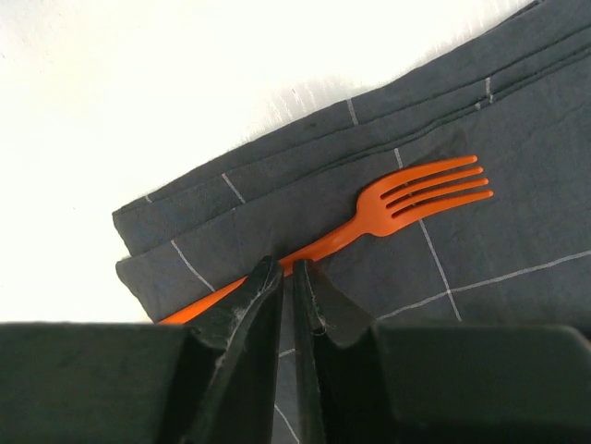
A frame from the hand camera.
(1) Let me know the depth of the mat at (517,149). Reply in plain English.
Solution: Looks like 13.0 cm.
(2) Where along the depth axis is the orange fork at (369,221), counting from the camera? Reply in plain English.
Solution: Maybe 14.2 cm.
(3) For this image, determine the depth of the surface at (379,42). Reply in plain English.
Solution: Depth: 13.2 cm.
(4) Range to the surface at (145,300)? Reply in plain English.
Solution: It's about 17.2 cm away.
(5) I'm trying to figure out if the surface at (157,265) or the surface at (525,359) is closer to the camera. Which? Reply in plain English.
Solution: The surface at (525,359) is closest.
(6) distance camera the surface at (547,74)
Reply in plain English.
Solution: Around 11.8 cm.
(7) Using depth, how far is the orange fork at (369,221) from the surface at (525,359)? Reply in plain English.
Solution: I'd say 11.1 cm.
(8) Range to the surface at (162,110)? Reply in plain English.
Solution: The depth is 14.5 cm.
